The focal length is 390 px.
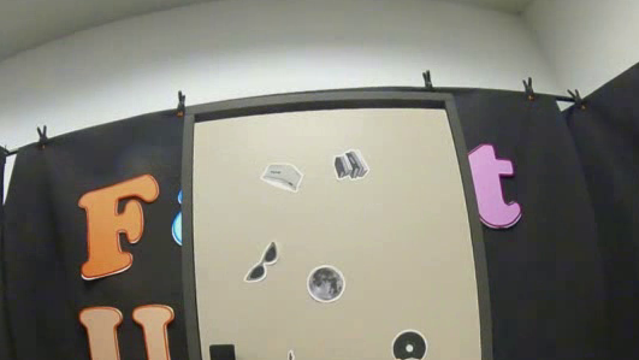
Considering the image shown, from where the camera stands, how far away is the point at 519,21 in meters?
1.66

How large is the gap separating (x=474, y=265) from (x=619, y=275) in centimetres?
78.5

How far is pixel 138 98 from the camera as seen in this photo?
1.30 meters

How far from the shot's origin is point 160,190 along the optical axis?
1.04 m

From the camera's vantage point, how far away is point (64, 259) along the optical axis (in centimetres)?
97.2

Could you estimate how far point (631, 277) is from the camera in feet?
2.67

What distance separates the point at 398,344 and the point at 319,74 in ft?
3.80

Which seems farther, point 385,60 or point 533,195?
point 385,60

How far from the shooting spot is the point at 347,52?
1433 mm

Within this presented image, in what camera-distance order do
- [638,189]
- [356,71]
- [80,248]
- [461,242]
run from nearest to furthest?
[461,242] < [638,189] < [80,248] < [356,71]

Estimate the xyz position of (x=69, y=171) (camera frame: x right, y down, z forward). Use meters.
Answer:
(-0.783, -0.087, 1.085)

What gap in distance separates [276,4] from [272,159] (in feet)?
4.37

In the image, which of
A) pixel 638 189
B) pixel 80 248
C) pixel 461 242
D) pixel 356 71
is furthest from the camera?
pixel 356 71

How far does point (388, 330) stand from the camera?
43.0 cm

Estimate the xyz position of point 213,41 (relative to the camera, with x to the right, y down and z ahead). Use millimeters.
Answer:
(-393, -643, 1421)

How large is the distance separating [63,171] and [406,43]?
1333mm

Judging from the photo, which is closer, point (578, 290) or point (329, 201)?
point (329, 201)

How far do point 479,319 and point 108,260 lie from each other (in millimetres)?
951

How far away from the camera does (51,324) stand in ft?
2.91

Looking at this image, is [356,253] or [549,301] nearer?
[356,253]

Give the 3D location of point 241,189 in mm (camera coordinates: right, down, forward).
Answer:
(-101, 12, 508)

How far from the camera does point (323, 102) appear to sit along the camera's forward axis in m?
0.55

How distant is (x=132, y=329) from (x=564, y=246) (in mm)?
1258
